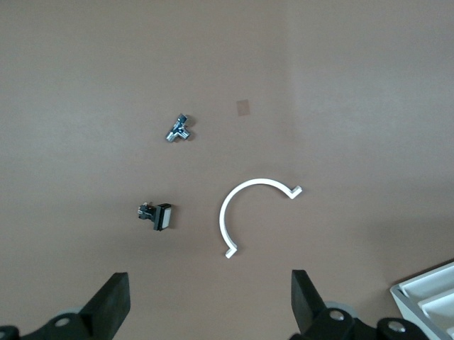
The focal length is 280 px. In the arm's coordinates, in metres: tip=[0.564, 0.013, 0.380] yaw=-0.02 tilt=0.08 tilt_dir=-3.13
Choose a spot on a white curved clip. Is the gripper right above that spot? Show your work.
White curved clip: at (292, 194)
Spot straight below the gripper: (240, 186)
Gap right in the image ≈ 0.100 m
Gap up in the image ≈ -0.014 m
Image right, in the arm's axes = (cos(yaw), sin(yaw)) = (cos(-0.02), sin(-0.02)) = (1.000, -0.020)
Image up, in the arm's axes = (-sin(yaw), cos(yaw)) = (0.020, 1.000)
Move = gap right × image right + gap up × image up = 0.100 × (1.000, -0.020) + (-0.014) × (0.020, 1.000) = (0.100, -0.016) m
Goal = tip + move = (0.564, 0.013) + (0.100, -0.016) = (0.664, -0.003) m
Length of the move = √(0.100² + (-0.016)²) = 0.101 m
Lined up (within 0.02 m)? 0.101 ≥ 0.02, so no
